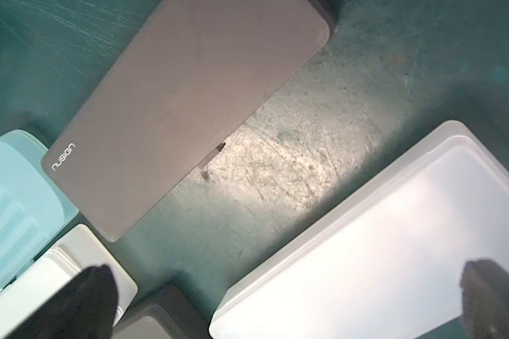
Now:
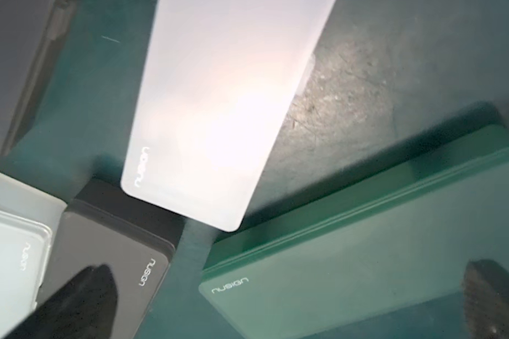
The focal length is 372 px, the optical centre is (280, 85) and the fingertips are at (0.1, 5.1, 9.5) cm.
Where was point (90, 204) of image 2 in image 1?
[165, 311]
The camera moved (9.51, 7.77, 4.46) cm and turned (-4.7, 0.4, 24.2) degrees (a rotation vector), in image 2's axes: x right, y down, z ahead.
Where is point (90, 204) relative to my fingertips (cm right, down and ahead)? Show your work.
Same point in image 1: (165, 311)
Lens distortion: small
Without the rotation = (165, 311) rotated by (4.7, -0.4, -24.2) degrees = (260, 298)
Parallax in x = 260 - 90 = 170 px
Pixels from centre = 260 - 280 = -20 px
Depth = (focal length · move right - pixels from centre · move ahead) / parallax = (372 · 9.51 - (-20) · 4.46) / 170 = (3537.72 - (-89.2)) / 170 = 3626.92 / 170 = 21.3 cm
Right of the camera ≈ -10.8 cm
Down from the camera ≈ 6.4 cm
From the fingertips = (right, down, depth) - fingertips = (-10.8, 6.4, 21.3) - (0.1, 5.1, 9.5) = (-10.9, 1.3, 11.8) cm
Between the fingers? no
